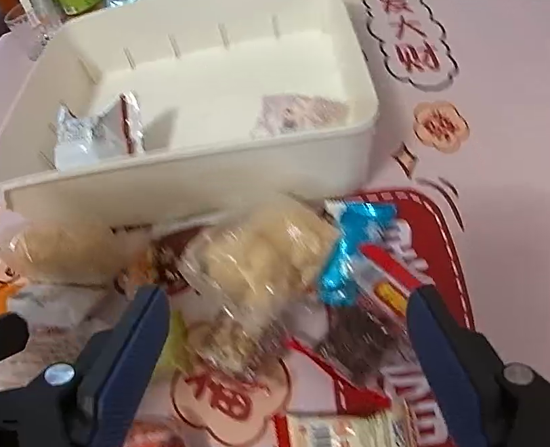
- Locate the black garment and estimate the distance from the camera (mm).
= Black garment not found.
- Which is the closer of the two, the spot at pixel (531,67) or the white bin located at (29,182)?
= white bin located at (29,182)
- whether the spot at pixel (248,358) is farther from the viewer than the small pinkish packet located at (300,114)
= No.
